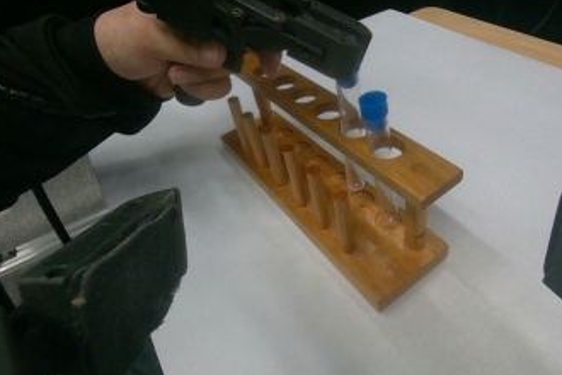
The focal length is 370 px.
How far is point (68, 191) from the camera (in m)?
1.374
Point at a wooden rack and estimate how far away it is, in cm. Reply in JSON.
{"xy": [384, 254], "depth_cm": 25.9}
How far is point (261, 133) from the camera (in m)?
0.284
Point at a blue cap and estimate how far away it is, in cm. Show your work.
Pixel: (373, 101)
Edges: (373, 91), (373, 130)
Size in pixels = 130 - 91 = 39 px
Real size: about 2.2 cm
Distance from the camera = focal length * real size / size in pixels = 370 * 2.2 / 39 = 20.9 cm
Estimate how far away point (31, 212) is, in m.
1.314
